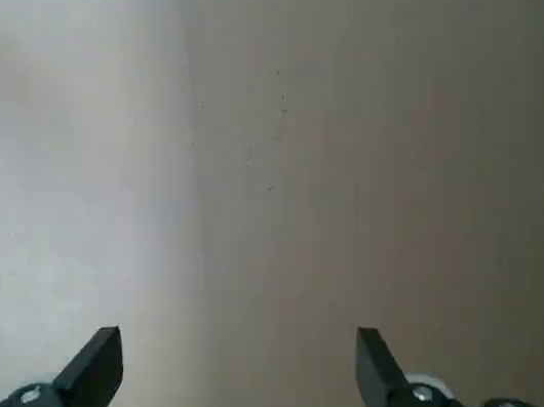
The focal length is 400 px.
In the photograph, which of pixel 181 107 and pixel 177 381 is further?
pixel 177 381

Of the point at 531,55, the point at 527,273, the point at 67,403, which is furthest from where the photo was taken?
the point at 527,273

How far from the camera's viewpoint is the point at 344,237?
1.963 ft

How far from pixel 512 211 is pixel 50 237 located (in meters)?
0.70

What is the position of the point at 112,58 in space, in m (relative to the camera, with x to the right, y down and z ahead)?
(-0.236, -0.214, 0.574)

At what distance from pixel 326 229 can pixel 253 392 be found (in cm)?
28.4

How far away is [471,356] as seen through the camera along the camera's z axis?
2.018 ft

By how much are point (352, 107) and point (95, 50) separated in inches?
15.21

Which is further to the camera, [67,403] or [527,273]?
[527,273]

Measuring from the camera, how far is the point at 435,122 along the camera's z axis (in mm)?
577

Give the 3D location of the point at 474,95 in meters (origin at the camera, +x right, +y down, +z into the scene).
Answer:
(0.292, -0.156, 0.571)

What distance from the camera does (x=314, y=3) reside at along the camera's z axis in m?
0.56

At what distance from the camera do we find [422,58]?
566 millimetres

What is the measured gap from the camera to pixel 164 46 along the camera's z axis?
570mm

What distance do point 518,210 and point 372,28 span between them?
343mm

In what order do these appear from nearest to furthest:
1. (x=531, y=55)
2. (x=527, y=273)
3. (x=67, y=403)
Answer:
(x=67, y=403) → (x=531, y=55) → (x=527, y=273)

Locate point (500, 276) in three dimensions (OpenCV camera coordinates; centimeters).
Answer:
(34.1, 10.9, 60.1)

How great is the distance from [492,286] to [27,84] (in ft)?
2.50

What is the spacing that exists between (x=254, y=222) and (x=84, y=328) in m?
0.32

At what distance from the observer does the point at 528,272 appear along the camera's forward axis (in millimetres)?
599

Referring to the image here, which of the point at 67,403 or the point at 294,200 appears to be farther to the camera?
the point at 294,200

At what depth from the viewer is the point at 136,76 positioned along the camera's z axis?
1.890 feet

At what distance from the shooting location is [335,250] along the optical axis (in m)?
0.60
